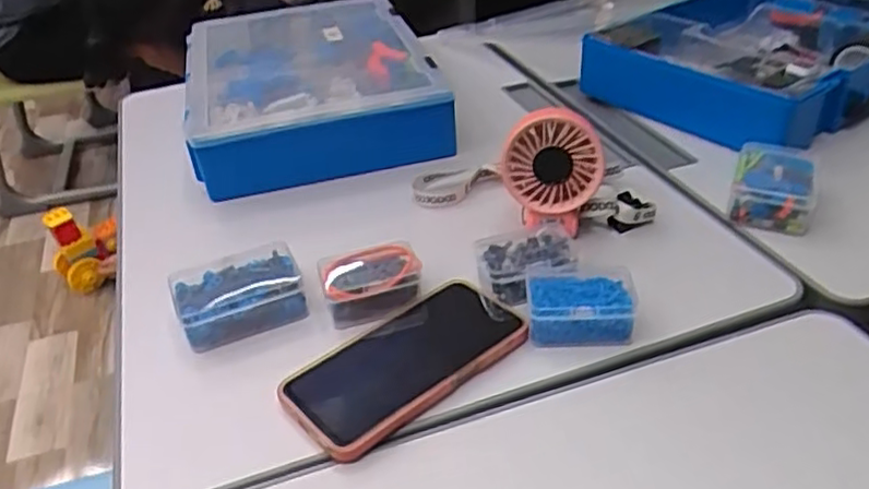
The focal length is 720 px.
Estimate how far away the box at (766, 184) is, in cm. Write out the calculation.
Opposite edges: (732, 181), (815, 198)
Physical size ≈ 7.4 cm
Apparent size = √((815 - 732)² + (198 - 181)²) = 85 px
Depth = focal length × physical size / apparent size = 720 × 7.4 / 85 = 62.7 cm
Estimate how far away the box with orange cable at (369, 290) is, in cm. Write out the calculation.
Opposite edges: (324, 296), (421, 269)
Physical size ≈ 7.7 cm
Apparent size = √((421 - 324)² + (296 - 269)²) = 101 px
Depth = focal length × physical size / apparent size = 720 × 7.7 / 101 = 54.9 cm
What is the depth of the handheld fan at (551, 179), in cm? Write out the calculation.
Opposite edges: (569, 110), (570, 236)
Physical size ≈ 10.3 cm
Apparent size = √((570 - 569)² + (236 - 110)²) = 126 px
Depth = focal length × physical size / apparent size = 720 × 10.3 / 126 = 58.9 cm
